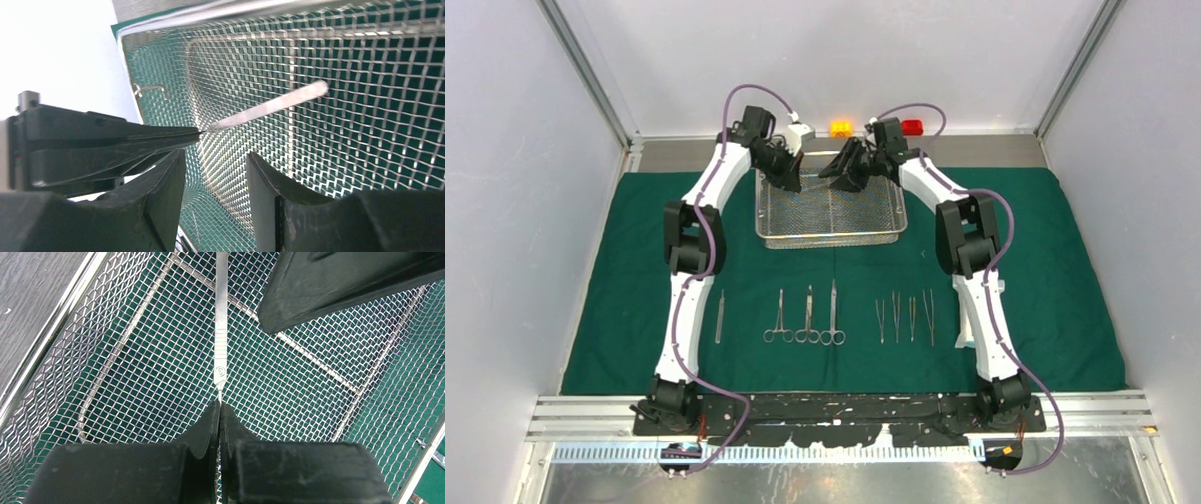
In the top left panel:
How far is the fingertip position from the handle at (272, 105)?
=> About 0.056m straight-line.
